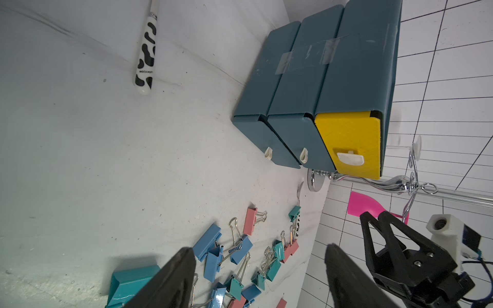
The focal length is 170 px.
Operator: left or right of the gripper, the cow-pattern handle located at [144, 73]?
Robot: Left
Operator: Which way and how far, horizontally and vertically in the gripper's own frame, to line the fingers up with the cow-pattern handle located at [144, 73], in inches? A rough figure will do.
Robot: Left by 5 inches, up by 3 inches
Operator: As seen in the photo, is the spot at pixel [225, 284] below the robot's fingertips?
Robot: Yes
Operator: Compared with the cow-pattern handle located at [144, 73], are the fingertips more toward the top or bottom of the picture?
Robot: Bottom
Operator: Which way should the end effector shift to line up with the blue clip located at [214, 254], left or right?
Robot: Left
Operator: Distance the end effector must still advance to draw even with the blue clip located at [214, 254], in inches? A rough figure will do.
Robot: 5 inches
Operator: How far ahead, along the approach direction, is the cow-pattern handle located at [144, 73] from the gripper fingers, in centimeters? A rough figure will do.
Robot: 15 centimeters
